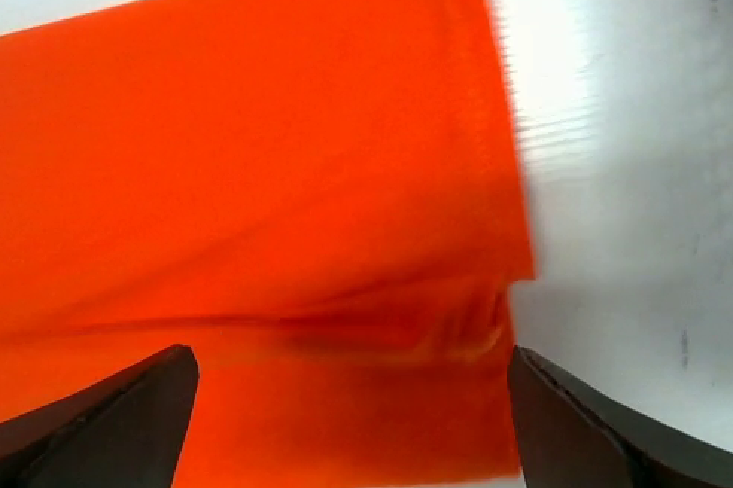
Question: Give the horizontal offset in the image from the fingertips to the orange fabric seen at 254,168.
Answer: left 40 millimetres

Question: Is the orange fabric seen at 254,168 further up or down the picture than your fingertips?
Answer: up

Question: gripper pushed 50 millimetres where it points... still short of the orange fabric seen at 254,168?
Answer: yes

